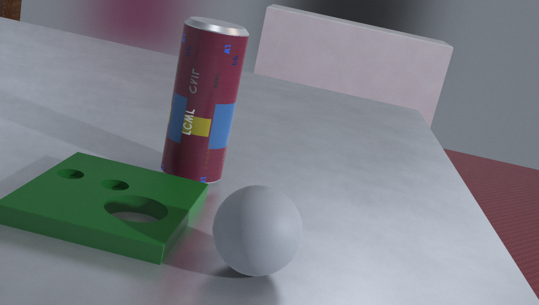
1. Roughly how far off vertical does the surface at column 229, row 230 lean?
13 degrees
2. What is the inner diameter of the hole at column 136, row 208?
0.043 m
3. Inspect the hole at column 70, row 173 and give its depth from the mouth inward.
0.005 m
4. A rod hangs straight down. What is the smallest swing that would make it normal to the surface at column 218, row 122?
90 degrees
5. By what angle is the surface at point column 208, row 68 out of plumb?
0 degrees
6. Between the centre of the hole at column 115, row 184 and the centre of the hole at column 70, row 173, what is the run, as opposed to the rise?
0.034 m
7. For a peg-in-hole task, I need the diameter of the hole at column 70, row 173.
0.019 m
